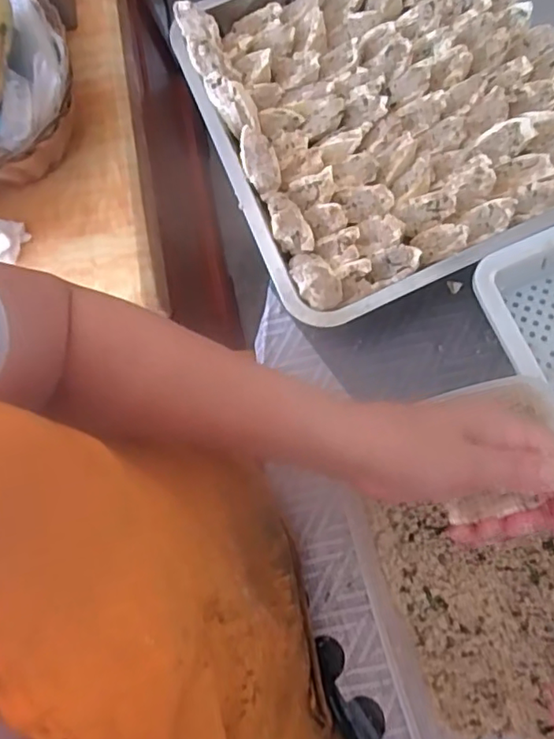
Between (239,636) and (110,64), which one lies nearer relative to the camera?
(239,636)

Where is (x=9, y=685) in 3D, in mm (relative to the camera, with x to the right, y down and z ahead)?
(-77, 91, 208)

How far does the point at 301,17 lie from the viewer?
0.508 m

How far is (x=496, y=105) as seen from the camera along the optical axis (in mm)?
448

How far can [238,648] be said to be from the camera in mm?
335

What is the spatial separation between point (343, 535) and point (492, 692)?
0.433 feet

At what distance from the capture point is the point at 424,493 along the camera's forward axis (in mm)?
304

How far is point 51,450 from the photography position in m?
0.242

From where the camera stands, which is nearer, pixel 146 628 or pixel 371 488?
pixel 146 628

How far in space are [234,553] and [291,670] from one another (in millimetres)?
81

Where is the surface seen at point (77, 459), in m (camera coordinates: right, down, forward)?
(-0.075, 0.032, 0.250)

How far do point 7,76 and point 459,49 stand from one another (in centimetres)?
49.8

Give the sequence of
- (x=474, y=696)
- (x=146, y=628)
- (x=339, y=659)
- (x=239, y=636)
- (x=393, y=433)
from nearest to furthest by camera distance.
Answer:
(x=146, y=628) < (x=393, y=433) < (x=239, y=636) < (x=474, y=696) < (x=339, y=659)

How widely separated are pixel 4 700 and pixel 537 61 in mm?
540

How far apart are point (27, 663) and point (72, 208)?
598 mm

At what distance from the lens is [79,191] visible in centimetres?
71.4

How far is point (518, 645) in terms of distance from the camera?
14.93 inches

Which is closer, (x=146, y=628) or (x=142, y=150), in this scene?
(x=146, y=628)

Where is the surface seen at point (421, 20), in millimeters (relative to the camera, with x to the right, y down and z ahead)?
(132, -324, 482)

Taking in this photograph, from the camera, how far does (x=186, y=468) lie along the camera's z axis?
0.356 m

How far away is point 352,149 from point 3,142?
39.5cm

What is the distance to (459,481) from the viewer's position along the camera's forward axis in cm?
29.3

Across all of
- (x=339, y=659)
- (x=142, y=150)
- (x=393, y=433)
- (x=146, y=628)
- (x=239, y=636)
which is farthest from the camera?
(x=142, y=150)
